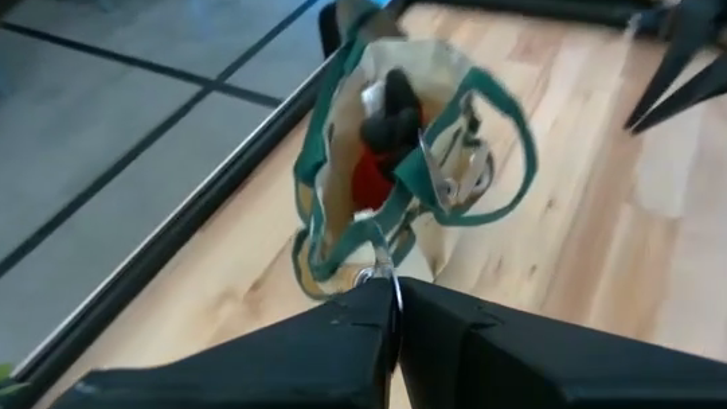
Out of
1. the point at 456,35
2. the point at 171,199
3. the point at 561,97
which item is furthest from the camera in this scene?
the point at 171,199

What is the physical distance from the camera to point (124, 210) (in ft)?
5.728

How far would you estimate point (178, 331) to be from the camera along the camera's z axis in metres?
0.367

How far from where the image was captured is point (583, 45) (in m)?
0.566

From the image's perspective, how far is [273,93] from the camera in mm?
2172

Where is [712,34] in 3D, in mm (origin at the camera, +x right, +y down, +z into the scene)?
(227, -110, 291)

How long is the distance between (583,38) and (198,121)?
187.3cm

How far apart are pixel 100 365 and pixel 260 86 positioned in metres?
2.031

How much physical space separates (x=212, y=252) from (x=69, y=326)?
13.6 cm

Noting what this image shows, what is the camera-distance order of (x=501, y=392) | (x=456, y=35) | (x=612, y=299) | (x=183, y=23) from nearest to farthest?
(x=501, y=392)
(x=612, y=299)
(x=456, y=35)
(x=183, y=23)

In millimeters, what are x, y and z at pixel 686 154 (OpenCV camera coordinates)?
(312, -49, 427)

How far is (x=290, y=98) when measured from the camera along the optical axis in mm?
536

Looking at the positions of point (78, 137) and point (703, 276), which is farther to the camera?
point (78, 137)

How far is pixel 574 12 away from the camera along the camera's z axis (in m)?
0.598

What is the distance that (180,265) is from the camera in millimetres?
413

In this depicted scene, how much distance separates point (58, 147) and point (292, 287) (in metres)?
2.265

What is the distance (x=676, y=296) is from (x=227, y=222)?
15.68 inches

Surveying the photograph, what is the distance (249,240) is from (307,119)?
18.2 centimetres

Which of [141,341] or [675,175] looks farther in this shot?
[675,175]

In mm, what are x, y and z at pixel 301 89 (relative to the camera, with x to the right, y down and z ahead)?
(-77, -142, 545)

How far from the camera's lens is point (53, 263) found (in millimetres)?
1601

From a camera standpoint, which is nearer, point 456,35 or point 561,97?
point 561,97

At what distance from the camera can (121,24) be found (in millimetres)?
2946
